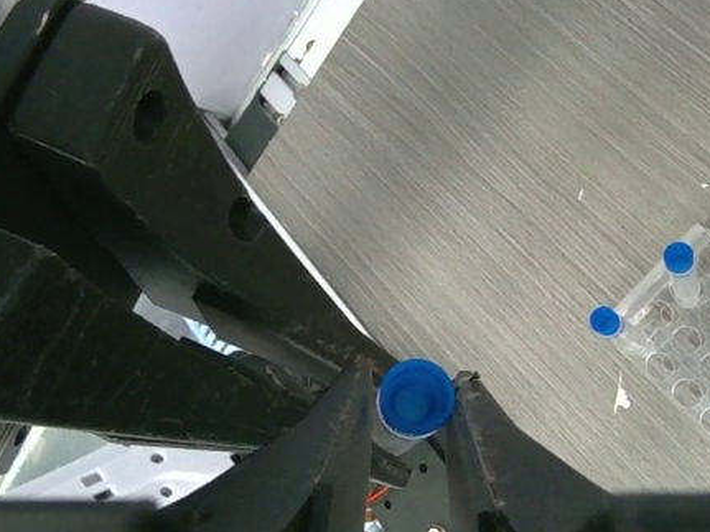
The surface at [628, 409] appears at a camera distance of 39.3 cm.
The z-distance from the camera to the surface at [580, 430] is 41.0 cm.
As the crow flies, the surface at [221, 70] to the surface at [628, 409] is 42.0 cm.
